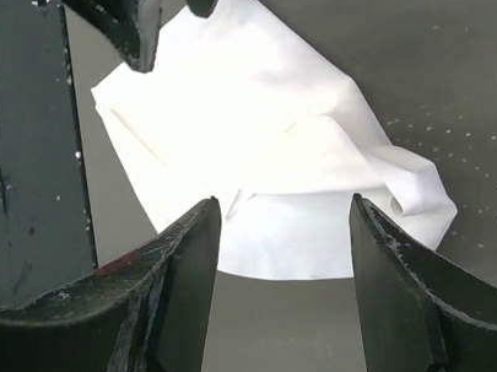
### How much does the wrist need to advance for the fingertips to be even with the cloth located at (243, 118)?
About 14 cm.

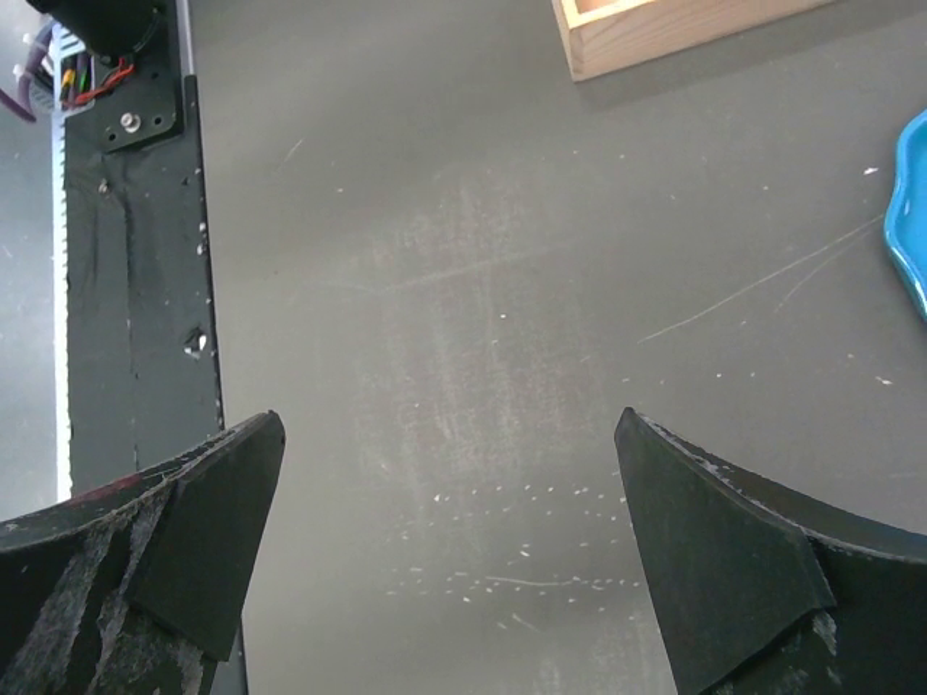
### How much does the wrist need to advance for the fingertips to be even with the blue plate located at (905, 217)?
About 15 cm.

